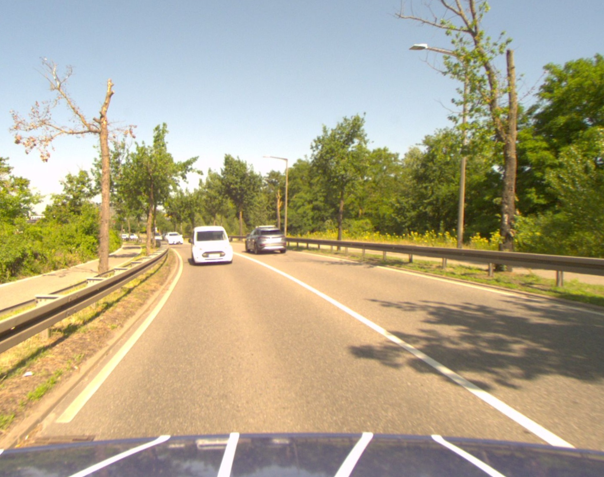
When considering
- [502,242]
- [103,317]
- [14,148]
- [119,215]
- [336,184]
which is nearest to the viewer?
[103,317]

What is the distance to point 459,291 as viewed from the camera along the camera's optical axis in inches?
396

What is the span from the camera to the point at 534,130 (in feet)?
85.7

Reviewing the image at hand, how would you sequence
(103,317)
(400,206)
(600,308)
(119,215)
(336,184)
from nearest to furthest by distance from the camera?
(103,317)
(600,308)
(336,184)
(400,206)
(119,215)

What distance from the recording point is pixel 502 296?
939 cm

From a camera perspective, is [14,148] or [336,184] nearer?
[14,148]

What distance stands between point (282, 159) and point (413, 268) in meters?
29.0

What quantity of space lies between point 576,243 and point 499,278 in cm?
1164

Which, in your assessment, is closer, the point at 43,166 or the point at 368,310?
the point at 368,310

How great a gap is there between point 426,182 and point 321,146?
57.1 ft

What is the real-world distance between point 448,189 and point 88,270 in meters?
29.5

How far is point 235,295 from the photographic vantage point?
32.7ft

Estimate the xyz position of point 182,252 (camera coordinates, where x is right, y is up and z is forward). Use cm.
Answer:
(-917, -105, 2867)

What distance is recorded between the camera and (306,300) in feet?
30.4

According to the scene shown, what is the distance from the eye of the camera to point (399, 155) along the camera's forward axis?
46085 millimetres

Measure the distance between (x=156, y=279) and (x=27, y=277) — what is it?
407 cm

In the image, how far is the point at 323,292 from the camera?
1025 cm

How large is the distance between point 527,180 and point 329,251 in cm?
1205

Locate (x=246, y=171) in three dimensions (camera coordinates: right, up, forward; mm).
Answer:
(-6482, 7478, 43048)

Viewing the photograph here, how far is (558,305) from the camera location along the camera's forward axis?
323 inches

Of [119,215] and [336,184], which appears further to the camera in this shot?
[119,215]

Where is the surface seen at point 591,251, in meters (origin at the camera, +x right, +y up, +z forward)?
(10.99, -0.48, 17.61)

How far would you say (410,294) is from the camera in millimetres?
9747
